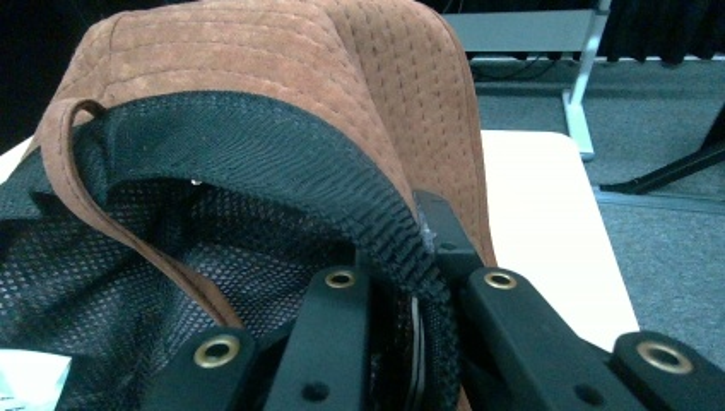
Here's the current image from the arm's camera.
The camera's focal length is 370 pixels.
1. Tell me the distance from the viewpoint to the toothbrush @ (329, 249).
Not in frame.
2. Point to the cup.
Not in the image.
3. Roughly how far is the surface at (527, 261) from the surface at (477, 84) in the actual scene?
170.5 cm.
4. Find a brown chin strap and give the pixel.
(76, 194)
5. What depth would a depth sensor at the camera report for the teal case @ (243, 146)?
Not found.
